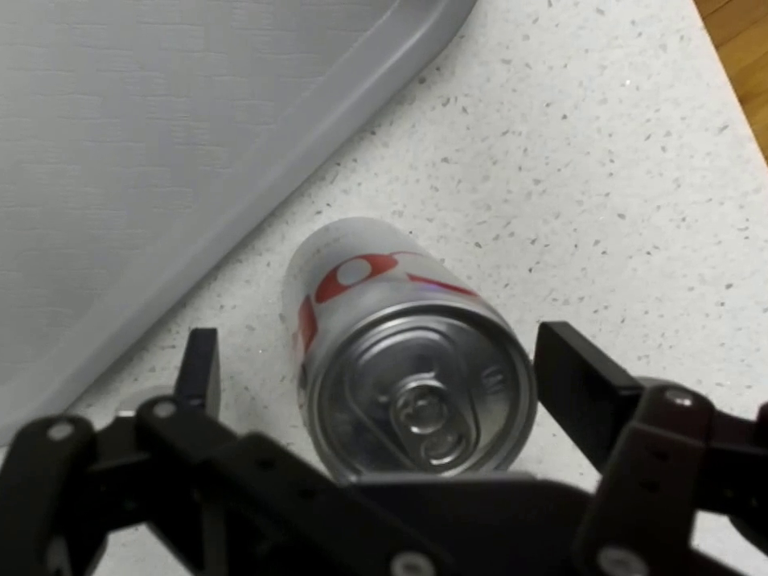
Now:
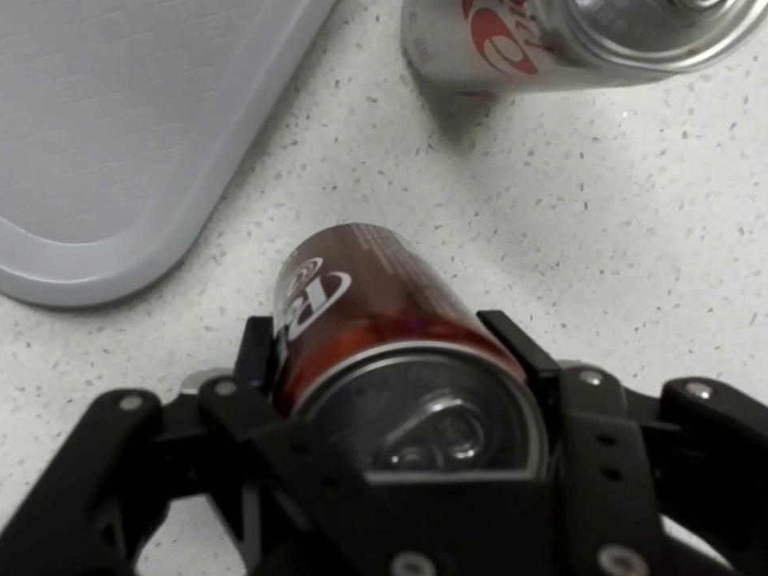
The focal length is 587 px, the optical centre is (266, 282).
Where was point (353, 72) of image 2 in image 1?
[238, 301]
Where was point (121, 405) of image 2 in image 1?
on the gripper
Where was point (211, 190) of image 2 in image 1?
[78, 383]
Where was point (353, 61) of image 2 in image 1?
[240, 293]
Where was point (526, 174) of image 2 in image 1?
hidden
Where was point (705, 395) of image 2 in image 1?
on the gripper
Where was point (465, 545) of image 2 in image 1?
on the gripper
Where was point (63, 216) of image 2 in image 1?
out of view
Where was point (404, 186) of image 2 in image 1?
[265, 404]
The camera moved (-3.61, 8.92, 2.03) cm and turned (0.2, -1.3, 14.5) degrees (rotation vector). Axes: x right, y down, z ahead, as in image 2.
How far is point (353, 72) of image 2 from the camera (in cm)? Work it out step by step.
In image 1: (238, 301)
Lens distortion: small
With the camera's turn undone = (238, 301) rotated by (-0.2, 1.3, -14.5) degrees = (257, 308)
Shift in y = 308 − 72 = 236 px
Pixels from centre = 308 − 282 = 26 px
Depth = (focal length × move down − pixels from centre × move ahead) ÷ shift = (587 × 8.92 − 26 × 2.03) ÷ 236 = (5236.04 − 52.78) ÷ 236 = 5183.26 ÷ 236 = 22.0 cm
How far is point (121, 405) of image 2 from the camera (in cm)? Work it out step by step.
In image 1: it moves with the camera, so can't triangulate
Estimated depth ≈ 11.6 cm
